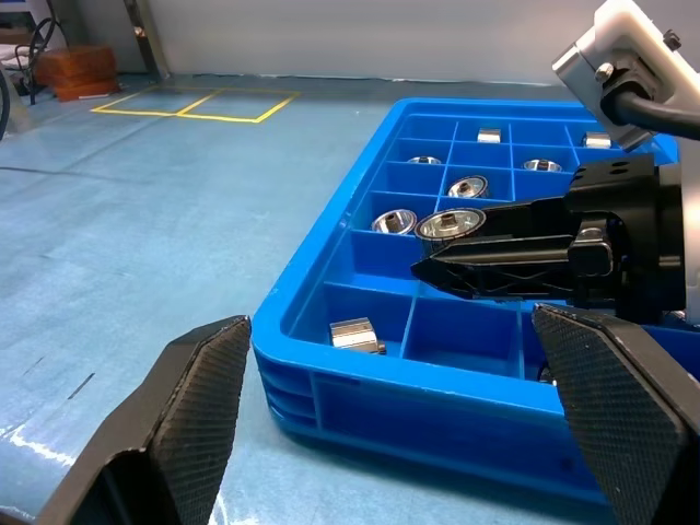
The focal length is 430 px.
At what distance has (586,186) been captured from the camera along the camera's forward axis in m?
0.158

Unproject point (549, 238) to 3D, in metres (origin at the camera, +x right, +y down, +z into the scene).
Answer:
(0.078, -0.011, 0.170)

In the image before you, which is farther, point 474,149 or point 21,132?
point 21,132

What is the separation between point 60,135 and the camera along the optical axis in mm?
617

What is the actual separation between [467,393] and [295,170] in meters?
0.368

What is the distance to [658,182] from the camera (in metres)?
0.148

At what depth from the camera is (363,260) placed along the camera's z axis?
0.950ft

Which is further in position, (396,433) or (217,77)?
(217,77)

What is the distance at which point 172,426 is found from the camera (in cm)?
6.5

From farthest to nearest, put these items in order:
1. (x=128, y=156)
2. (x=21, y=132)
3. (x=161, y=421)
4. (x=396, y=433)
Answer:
(x=21, y=132) > (x=128, y=156) > (x=396, y=433) > (x=161, y=421)

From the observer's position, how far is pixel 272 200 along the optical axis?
16.17 inches

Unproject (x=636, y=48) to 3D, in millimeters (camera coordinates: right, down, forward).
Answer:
(88, -68, 132)

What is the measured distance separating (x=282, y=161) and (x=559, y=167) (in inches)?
11.38

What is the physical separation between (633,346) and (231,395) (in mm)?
77

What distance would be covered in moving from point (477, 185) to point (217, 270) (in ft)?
0.697

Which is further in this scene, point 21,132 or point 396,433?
point 21,132

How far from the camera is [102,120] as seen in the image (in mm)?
669

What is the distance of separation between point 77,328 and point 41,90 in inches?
31.02

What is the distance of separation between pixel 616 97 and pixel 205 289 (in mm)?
263

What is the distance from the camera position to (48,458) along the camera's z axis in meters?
0.204

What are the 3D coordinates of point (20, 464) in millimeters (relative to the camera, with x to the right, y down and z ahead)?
(-160, 96, 204)

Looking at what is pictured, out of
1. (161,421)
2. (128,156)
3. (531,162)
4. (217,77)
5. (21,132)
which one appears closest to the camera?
(161,421)

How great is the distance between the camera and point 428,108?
1.482 feet
